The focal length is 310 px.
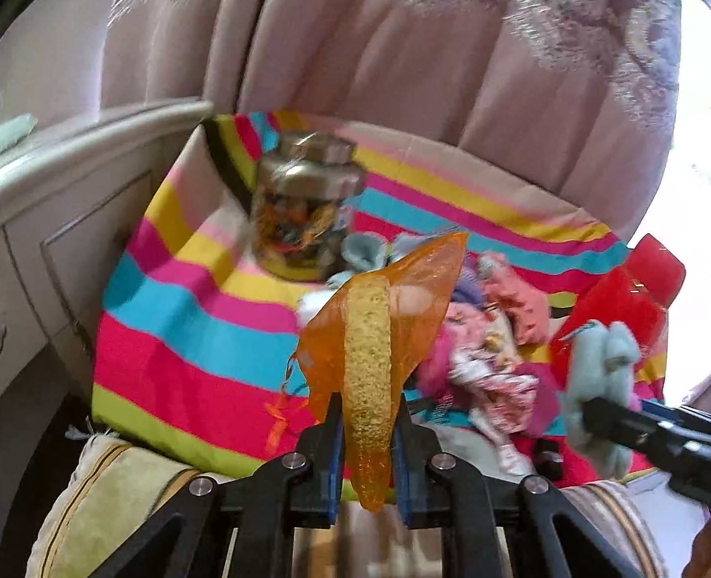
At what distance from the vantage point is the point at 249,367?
0.266 metres

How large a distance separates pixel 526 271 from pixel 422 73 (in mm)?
454

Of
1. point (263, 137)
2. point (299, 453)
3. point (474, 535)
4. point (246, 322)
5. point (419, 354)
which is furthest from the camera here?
point (263, 137)

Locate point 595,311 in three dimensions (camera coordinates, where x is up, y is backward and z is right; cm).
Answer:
(-1.9, -29.4, 29.2)

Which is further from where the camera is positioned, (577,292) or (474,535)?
(577,292)

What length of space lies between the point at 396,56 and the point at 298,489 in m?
0.656

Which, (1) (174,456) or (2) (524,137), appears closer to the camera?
(1) (174,456)

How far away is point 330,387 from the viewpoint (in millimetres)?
117

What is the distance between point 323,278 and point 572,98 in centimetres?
65.4

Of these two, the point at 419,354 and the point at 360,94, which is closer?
the point at 419,354

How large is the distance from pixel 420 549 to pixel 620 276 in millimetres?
356

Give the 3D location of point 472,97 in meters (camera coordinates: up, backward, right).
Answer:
(0.412, -0.533, 0.240)

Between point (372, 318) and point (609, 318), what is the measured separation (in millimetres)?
336

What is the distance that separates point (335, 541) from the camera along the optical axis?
0.392ft

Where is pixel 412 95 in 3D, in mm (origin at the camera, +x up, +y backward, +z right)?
(397, -537, 111)

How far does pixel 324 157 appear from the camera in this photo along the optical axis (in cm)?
31.2

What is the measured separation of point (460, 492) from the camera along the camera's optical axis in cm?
5.9

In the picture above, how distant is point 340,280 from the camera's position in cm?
36.1

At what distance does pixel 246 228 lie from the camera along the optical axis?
0.405 m

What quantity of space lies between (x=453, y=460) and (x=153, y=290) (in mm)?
310

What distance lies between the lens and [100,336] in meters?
0.212

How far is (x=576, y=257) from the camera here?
58.2 centimetres

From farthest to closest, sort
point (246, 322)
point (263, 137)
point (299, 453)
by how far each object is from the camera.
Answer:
point (263, 137) > point (246, 322) > point (299, 453)
